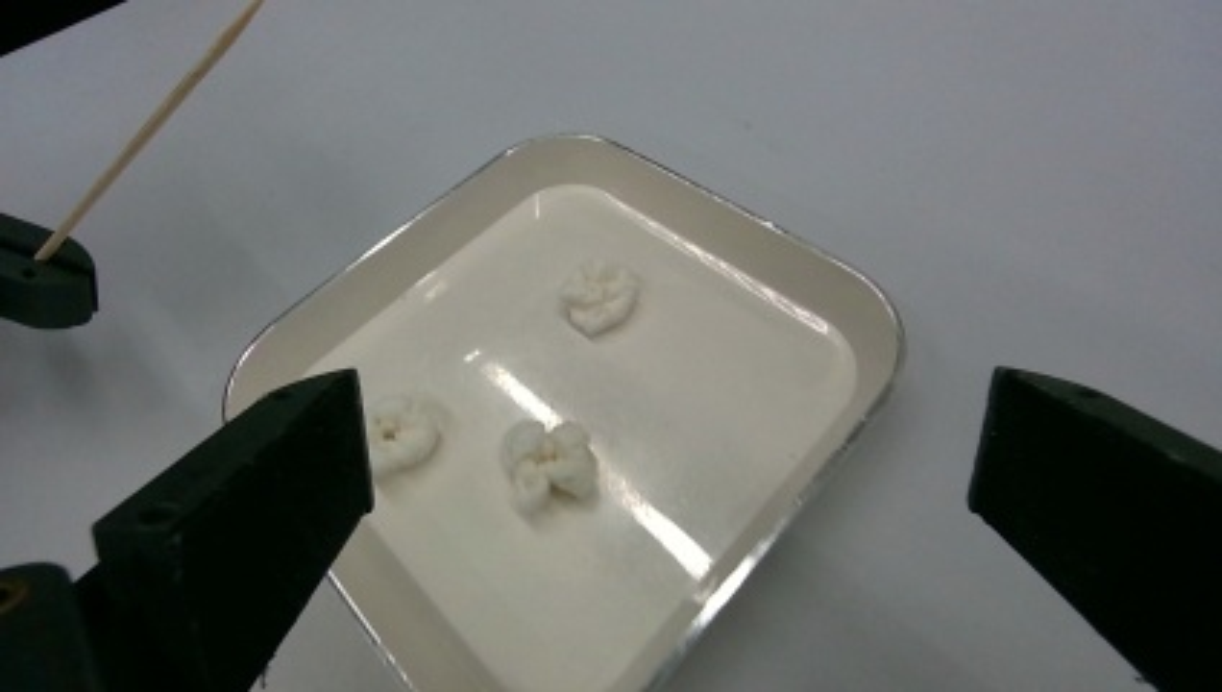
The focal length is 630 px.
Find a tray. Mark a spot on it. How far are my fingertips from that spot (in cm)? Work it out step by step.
Where the fingertips would meet: pixel (659, 381), depth: about 11.2 cm
Tray: pixel (750, 390), depth: about 17.5 cm
Forward = object depth - fingertip depth = 17.5 - 11.2 = 6.3 cm
Right of the fingertips: about 3.0 cm
Down from the fingertips: about 0.6 cm
Distance = sqrt(forward^2 + right^2 + down^2) = sqrt(6.3^2 + 3.0^2 + 0.6^2) = 7.0 cm
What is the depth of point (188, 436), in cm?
19.4
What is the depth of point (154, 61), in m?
0.34
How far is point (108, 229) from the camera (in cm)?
26.0
